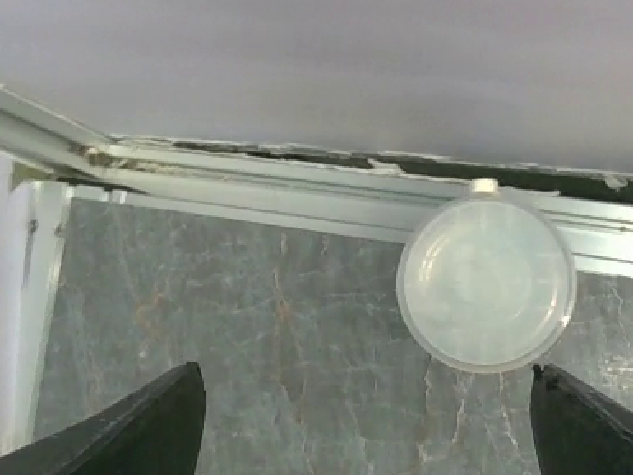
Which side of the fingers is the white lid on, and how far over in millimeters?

45 right

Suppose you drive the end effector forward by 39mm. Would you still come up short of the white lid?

Yes

